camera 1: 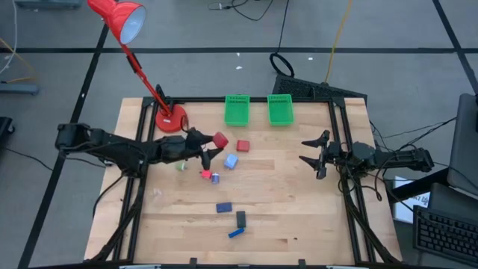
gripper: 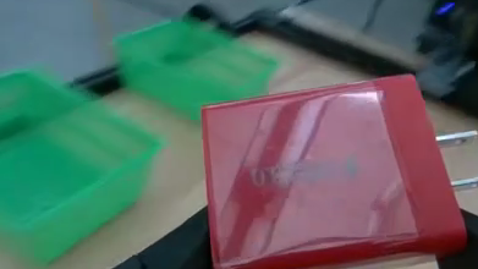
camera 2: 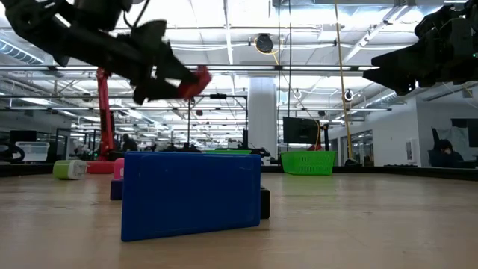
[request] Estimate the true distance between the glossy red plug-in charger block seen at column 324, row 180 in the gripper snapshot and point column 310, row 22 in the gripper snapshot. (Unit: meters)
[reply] 0.671
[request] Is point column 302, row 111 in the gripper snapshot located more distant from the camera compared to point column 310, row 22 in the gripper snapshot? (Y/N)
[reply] N
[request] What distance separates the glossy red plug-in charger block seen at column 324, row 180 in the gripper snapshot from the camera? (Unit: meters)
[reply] 0.082
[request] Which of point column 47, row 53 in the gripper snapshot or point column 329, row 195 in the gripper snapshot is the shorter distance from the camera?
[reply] point column 329, row 195 in the gripper snapshot
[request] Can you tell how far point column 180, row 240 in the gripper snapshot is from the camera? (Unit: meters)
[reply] 0.084
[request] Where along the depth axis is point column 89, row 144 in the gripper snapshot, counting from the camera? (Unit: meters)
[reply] 0.340
